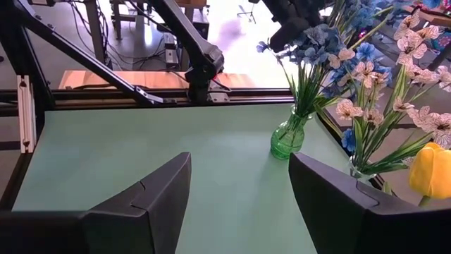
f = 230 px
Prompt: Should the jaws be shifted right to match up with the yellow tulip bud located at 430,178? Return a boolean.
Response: true

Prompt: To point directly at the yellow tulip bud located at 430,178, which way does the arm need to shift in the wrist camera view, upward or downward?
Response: down

